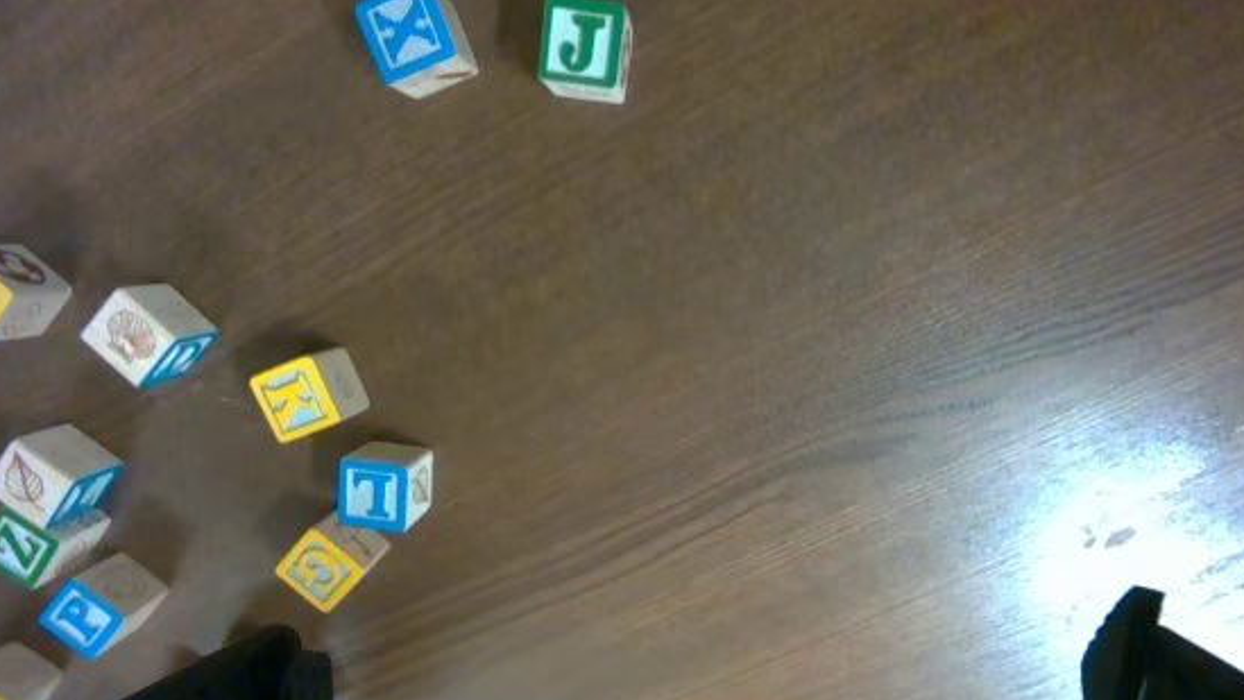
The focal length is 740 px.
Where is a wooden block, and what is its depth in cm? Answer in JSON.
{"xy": [309, 393], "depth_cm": 30.7}
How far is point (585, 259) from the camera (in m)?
0.322
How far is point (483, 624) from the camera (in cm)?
36.1
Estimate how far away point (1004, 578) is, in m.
0.345
